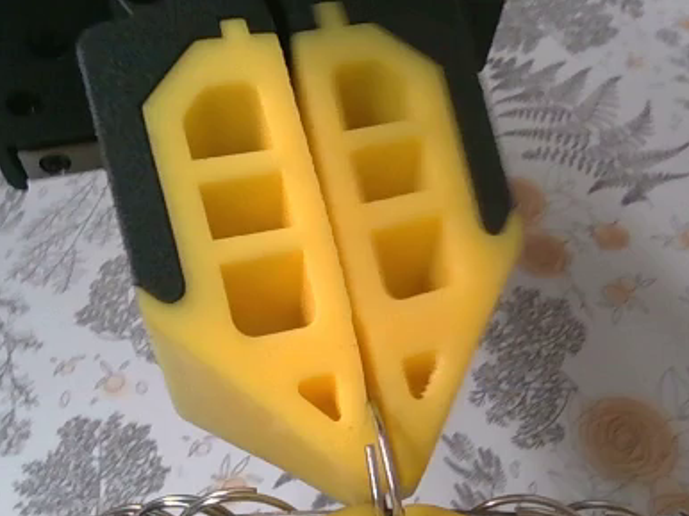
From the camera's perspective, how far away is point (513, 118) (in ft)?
1.41

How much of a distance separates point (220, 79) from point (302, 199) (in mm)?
20

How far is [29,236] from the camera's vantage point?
1.292 feet

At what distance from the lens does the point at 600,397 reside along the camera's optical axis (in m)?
0.30

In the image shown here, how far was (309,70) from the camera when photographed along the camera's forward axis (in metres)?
0.10

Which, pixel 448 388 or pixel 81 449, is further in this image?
pixel 81 449

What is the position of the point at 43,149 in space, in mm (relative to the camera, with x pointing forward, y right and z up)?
(134, -56, 20)

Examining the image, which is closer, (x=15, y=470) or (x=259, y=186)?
(x=259, y=186)

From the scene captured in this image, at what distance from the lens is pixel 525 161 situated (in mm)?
402

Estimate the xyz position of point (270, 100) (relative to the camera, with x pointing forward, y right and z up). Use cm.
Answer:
(9.5, -1.0, 2.1)

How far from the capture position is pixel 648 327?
32.2cm

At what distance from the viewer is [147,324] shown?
3.44 inches

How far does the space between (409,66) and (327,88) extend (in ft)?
0.04

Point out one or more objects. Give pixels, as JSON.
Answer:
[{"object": "keyring", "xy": [379, 475]}]

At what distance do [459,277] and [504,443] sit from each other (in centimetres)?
21.6

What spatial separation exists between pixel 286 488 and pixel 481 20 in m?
0.21

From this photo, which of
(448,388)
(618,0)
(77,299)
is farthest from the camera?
(618,0)

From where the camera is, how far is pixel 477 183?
0.10 metres
